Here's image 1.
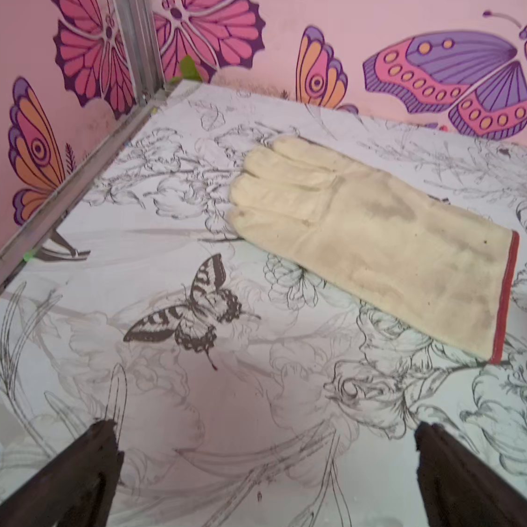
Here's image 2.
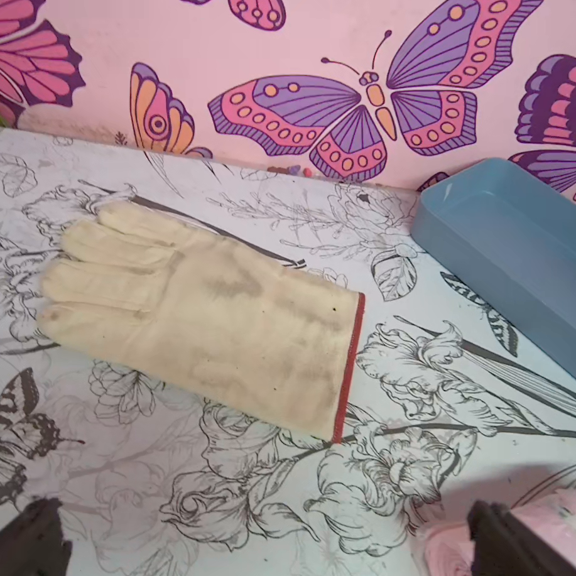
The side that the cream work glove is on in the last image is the left.
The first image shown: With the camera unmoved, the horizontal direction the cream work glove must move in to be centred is left.
